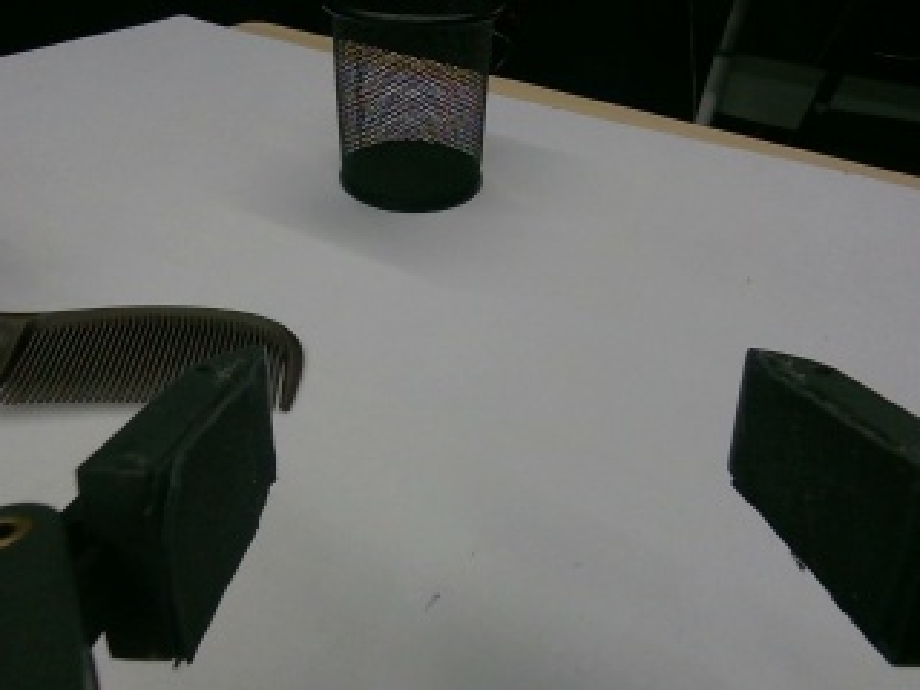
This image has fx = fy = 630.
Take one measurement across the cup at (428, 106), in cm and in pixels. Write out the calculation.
True span ~ 7.5 cm
Edges: (337, 106), (484, 106)
Apparent span = 484 - 337 = 147 px
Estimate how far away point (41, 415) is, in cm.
22.0
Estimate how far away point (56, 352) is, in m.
0.232
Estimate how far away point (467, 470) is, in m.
0.212
